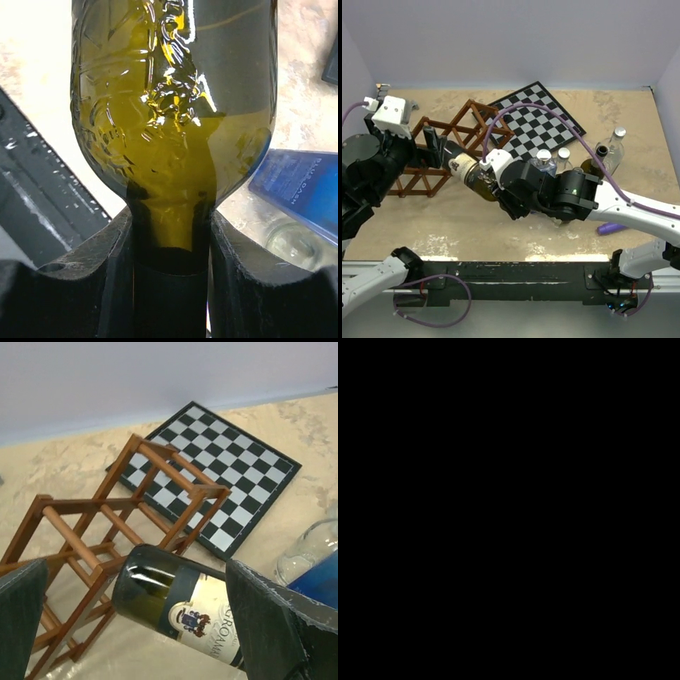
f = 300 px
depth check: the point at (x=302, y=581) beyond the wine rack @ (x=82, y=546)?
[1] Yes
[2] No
[1]

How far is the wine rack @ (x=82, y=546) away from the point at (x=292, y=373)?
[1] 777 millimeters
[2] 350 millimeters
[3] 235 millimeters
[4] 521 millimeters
[1]

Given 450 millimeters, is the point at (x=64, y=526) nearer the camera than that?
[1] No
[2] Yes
[2]

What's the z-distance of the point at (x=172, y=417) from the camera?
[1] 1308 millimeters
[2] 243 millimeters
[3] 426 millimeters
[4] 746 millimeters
[4]

